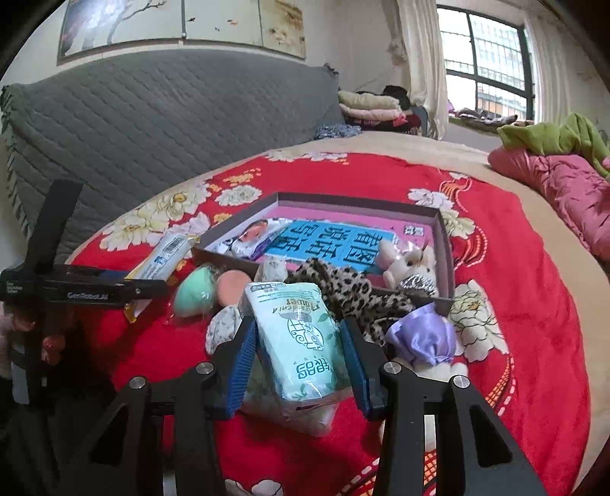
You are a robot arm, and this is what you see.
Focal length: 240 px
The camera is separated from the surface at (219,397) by 6.3 cm.
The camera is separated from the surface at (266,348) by 10.0 cm.
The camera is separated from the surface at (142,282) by 18.2 cm.
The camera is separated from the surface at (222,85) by 73.0 cm.
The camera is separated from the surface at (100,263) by 28.7 cm.
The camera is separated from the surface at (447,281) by 19.4 cm.
